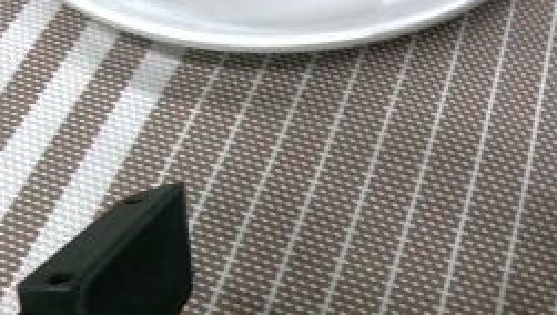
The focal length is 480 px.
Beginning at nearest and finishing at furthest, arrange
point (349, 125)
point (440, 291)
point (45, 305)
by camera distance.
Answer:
point (45, 305) < point (440, 291) < point (349, 125)

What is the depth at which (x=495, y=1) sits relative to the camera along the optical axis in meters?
0.145

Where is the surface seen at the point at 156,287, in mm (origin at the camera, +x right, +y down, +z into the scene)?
(-20, 21, 80)

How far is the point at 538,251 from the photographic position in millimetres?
109

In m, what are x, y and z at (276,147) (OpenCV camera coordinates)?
(0.000, -0.003, 0.131)

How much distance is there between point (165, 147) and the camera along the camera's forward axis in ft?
0.445

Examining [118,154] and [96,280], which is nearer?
[96,280]

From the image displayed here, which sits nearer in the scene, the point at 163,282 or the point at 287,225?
the point at 163,282

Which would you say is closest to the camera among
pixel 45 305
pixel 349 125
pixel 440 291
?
pixel 45 305

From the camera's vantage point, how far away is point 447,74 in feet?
0.443

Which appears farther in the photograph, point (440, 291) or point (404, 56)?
point (404, 56)

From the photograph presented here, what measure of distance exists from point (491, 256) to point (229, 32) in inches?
3.41

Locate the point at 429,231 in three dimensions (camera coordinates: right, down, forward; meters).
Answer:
(0.037, 0.018, 0.115)

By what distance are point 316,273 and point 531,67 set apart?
3.36 inches

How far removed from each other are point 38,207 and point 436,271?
0.102 m

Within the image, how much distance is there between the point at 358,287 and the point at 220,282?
0.033 meters

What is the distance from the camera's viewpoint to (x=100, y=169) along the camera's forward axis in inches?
5.31

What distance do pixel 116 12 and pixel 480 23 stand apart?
0.103 metres

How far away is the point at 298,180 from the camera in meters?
0.126

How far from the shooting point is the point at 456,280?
0.357 feet

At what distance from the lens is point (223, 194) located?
0.127m

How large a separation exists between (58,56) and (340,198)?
0.096 metres

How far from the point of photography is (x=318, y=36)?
4.90 inches
